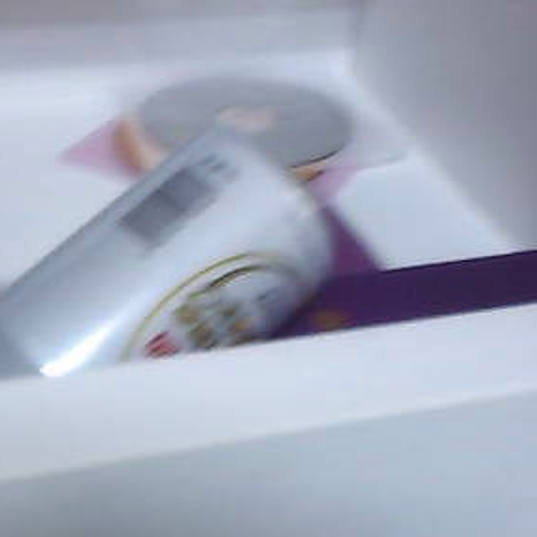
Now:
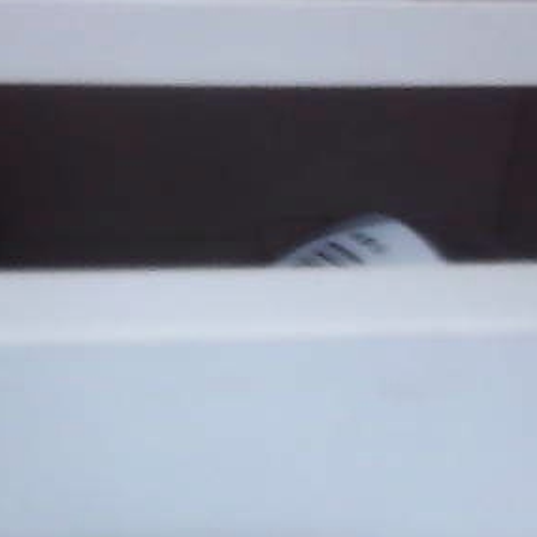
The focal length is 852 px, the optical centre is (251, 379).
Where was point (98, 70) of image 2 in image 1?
out of view
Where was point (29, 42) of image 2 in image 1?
out of view
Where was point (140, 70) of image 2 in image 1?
out of view
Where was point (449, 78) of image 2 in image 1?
out of view
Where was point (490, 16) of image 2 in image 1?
out of view
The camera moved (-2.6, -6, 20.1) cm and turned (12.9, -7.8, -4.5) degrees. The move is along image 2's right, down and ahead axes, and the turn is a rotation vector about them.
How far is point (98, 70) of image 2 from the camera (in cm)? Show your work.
In image 1: out of view, so can't triangulate
Estimated depth ≈ 19.4 cm
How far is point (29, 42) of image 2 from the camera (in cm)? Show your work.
In image 1: out of view, so can't triangulate
Estimated depth ≈ 19.0 cm
